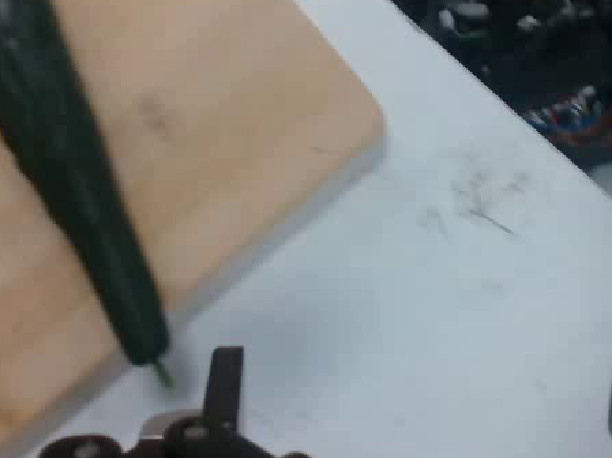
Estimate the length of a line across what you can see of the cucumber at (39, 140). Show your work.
Actual size ~ 3.3 cm
Opposite edges: (9, 152), (95, 121)
Size in the image = sqrt((95 - 9)**2 + (152 - 121)**2) = 91 px
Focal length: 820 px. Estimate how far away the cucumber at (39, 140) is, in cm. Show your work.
Distance from the camera = focal length * actual size / size in the image = 820 * 3.3 / 91 = 29.7 cm
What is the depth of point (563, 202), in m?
0.31
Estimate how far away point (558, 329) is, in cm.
30.6
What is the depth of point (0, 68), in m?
0.30
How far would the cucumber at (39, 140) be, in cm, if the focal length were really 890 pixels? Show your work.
Distance from the camera = focal length * actual size / size in the image = 890 * 3.3 / 91 = 32.3 cm
